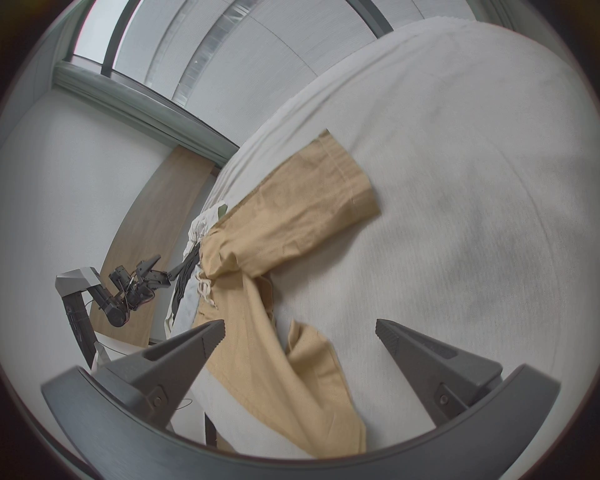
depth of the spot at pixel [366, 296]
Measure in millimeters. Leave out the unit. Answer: 121
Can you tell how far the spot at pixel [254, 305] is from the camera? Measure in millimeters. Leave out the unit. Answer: 181
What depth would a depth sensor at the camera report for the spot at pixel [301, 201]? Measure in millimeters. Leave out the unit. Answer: 229
